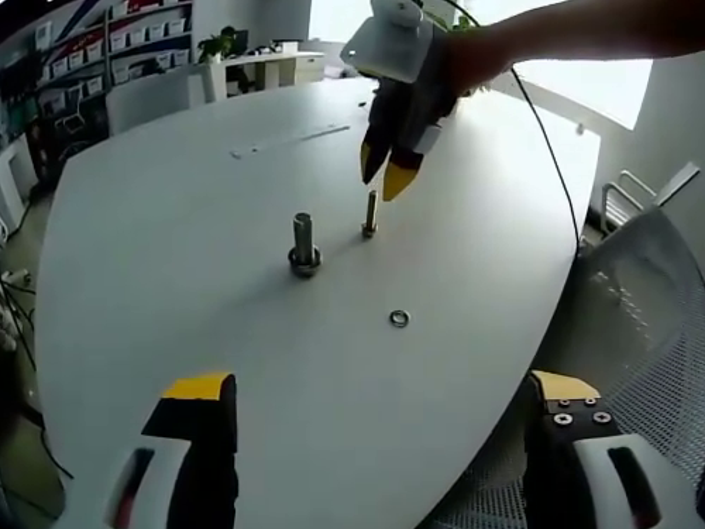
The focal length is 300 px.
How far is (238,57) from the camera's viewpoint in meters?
2.752

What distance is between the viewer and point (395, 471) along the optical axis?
18.4 cm

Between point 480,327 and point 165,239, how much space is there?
40.7 centimetres

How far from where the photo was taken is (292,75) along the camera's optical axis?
2928 millimetres

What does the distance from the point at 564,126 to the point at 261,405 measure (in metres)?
1.810

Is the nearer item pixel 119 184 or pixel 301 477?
pixel 301 477

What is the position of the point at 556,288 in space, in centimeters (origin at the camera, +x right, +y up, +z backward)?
(26.7, -3.5, -32.7)

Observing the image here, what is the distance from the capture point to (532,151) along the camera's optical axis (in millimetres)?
731

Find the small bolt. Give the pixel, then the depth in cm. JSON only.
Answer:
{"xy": [370, 216], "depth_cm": 36.2}

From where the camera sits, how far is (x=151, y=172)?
497 mm

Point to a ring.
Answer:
(398,319)

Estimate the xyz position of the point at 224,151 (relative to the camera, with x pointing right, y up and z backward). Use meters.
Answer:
(-0.275, 0.235, -0.563)

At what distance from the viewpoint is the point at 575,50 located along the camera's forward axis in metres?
0.168

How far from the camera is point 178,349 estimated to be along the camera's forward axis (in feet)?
0.800

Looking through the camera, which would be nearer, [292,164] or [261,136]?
[292,164]

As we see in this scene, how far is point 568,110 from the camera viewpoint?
1.774 m

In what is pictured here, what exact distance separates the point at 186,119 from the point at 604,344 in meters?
1.131

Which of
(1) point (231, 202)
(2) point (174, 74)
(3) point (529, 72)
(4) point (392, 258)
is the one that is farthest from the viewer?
(3) point (529, 72)

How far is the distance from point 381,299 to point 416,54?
235mm
